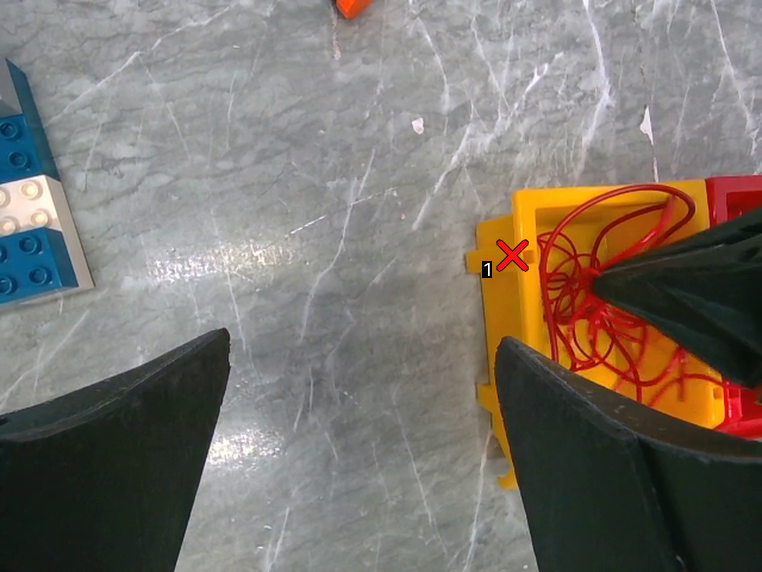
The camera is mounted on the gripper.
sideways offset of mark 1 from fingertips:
right by 7.7 cm
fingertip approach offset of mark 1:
9.4 cm
